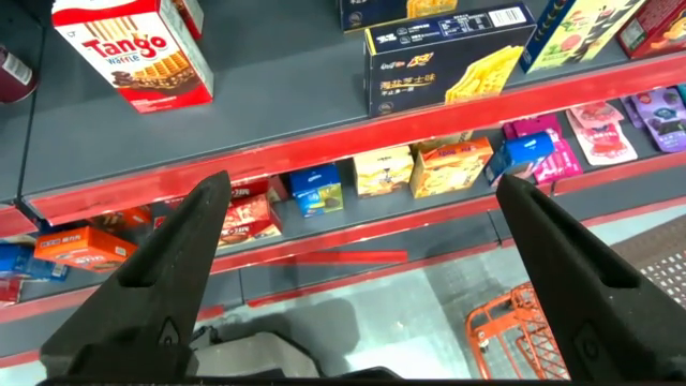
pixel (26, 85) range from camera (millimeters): 432
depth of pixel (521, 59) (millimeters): 412
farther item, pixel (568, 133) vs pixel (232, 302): pixel (232, 302)
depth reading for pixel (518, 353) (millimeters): 1060
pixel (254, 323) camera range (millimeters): 1201
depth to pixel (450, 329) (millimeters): 1131
